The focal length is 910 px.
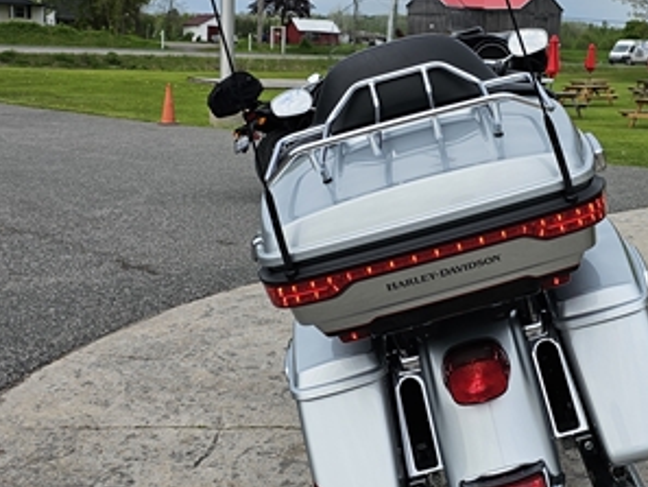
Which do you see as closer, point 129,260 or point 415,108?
point 415,108

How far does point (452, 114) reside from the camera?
252cm

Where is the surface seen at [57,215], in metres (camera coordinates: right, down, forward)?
(-2.22, -0.26, 8.07)

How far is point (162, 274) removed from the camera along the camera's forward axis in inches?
242

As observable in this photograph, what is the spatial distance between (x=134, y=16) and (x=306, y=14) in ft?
50.0

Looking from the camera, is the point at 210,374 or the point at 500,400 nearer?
the point at 500,400

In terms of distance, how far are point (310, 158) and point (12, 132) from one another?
13240 millimetres

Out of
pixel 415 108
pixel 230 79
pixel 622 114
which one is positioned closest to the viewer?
pixel 415 108

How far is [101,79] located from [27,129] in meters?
16.6

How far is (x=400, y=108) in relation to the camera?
2.77 m

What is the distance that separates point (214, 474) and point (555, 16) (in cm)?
5552

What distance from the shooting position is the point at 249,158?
1179 cm

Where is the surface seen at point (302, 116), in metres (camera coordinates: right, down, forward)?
(-0.08, -0.46, 3.30)

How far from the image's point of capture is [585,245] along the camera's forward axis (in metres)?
2.17

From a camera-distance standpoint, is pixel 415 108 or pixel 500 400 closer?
pixel 500 400

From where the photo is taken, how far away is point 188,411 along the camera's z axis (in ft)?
12.9

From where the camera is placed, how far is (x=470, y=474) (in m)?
2.21

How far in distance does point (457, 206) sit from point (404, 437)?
2.05 feet

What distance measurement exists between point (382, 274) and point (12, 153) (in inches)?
426

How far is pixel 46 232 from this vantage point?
24.2 ft

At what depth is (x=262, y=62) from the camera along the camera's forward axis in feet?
136

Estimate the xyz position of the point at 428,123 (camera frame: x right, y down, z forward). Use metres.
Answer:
(0.30, -0.35, 2.63)

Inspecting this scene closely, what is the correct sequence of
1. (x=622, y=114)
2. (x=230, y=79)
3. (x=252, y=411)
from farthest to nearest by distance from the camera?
(x=622, y=114), (x=252, y=411), (x=230, y=79)
